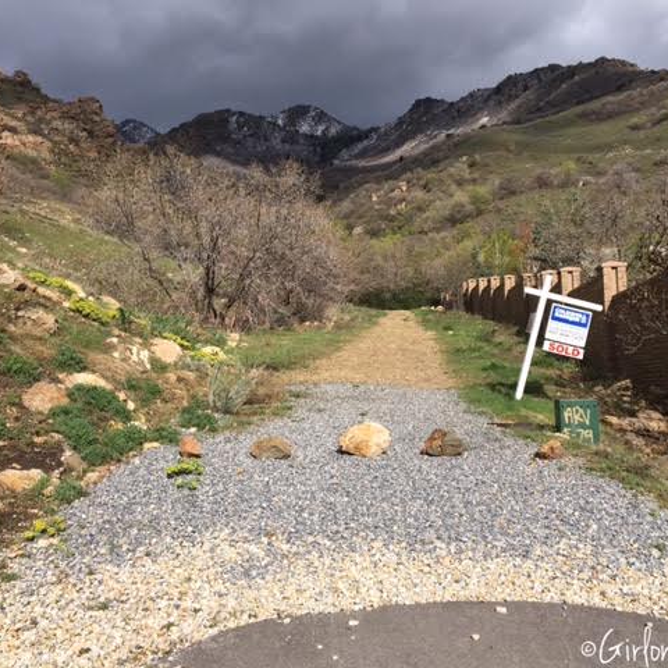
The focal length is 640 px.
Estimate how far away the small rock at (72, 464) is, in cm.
630.5
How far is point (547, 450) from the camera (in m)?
6.98
